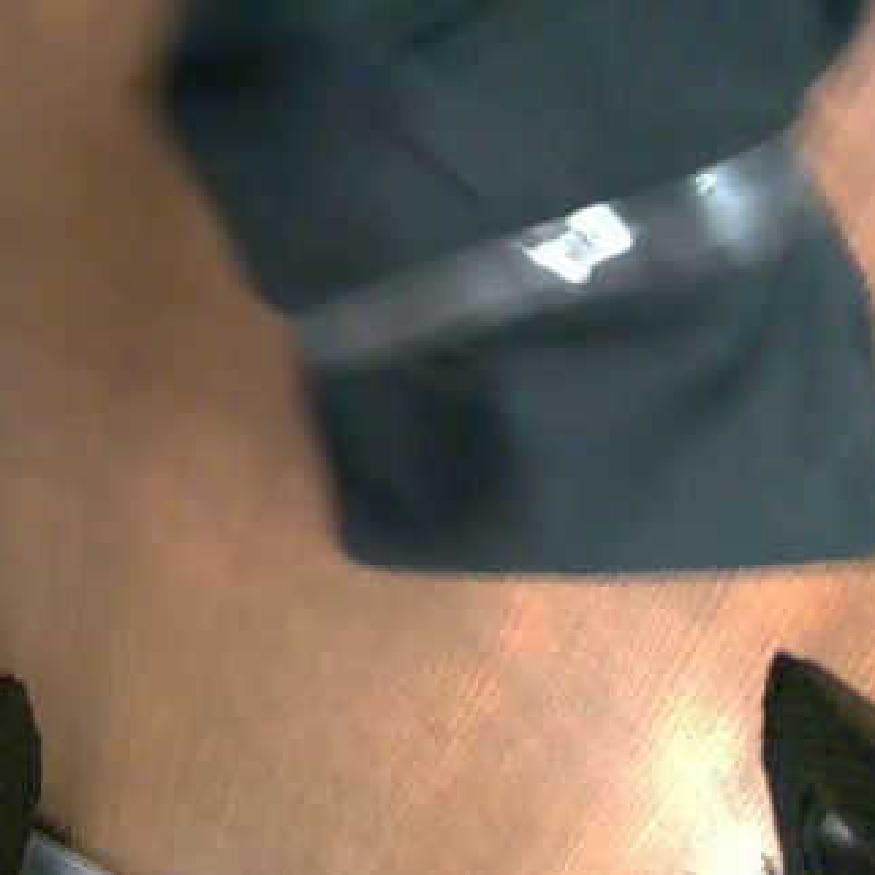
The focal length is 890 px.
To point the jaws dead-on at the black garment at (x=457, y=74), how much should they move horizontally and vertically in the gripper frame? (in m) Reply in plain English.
It needs 0.019 m right and 0.057 m up.
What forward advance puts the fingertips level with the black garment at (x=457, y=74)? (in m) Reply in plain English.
That'd be 0.117 m.
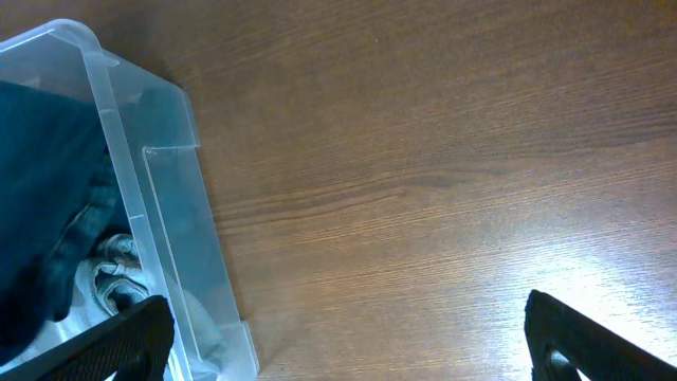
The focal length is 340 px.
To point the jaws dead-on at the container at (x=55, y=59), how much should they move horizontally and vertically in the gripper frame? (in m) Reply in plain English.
It needs 0.230 m left and 0.052 m up.
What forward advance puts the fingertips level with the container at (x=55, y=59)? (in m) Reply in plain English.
That'd be 0.223 m.
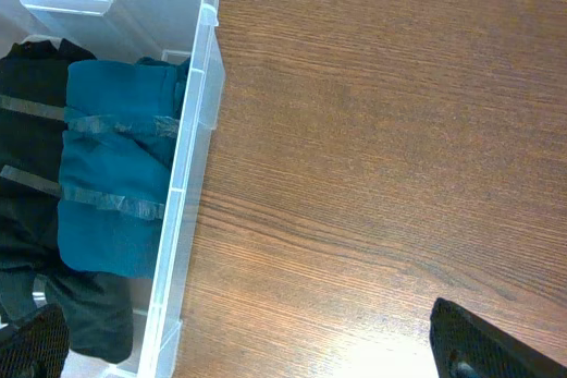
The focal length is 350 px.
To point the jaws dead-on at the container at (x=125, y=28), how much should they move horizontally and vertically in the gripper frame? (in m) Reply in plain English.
It needs 0.101 m left and 0.076 m up.
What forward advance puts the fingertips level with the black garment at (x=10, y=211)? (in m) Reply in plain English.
That'd be 0.222 m.
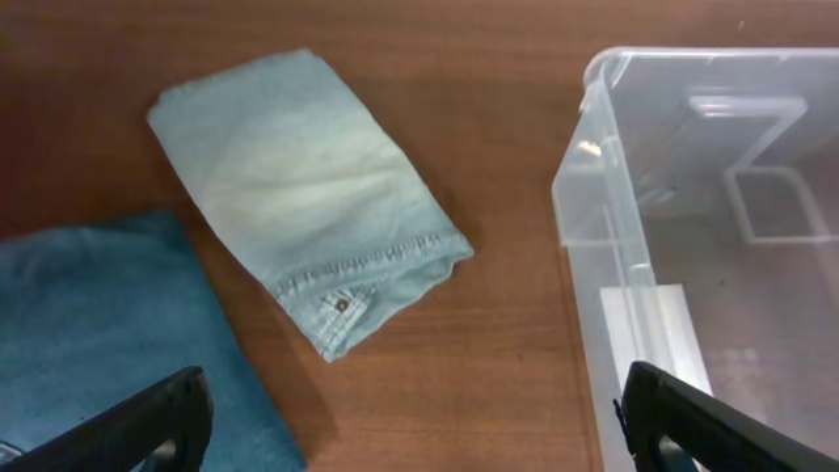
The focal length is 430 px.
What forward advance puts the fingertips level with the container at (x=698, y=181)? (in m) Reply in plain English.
That'd be 0.307 m.
